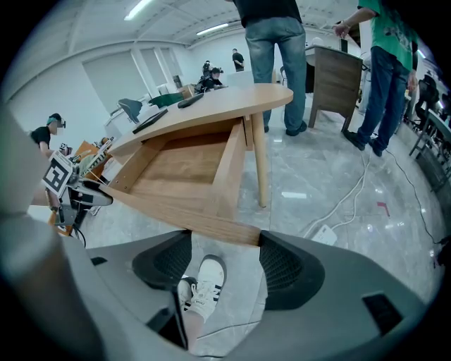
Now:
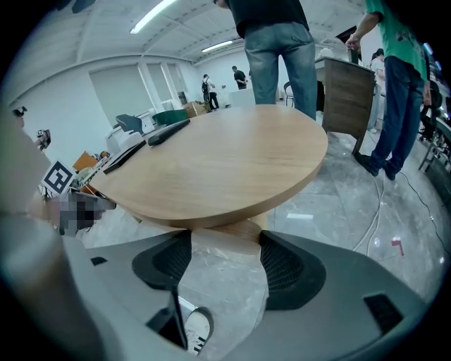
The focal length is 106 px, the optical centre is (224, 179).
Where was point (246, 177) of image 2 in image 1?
[254, 101]
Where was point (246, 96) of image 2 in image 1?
[244, 78]
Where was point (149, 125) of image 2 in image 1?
[144, 111]
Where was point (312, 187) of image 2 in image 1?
[302, 153]
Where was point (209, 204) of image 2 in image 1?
[243, 106]
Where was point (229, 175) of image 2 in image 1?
[247, 102]
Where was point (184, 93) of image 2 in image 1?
[179, 76]
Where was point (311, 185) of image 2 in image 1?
[300, 151]
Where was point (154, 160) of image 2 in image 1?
[195, 108]
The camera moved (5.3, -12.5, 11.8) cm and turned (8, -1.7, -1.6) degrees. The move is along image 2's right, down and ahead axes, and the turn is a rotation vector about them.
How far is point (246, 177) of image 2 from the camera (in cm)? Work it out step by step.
In image 1: (254, 101)
Lens distortion: too large to triangulate
Depth by eye ≈ 7.9 cm
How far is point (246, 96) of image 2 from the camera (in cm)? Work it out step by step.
In image 1: (244, 78)
Lens distortion: too large to triangulate
Depth by eye ≈ 145.4 cm
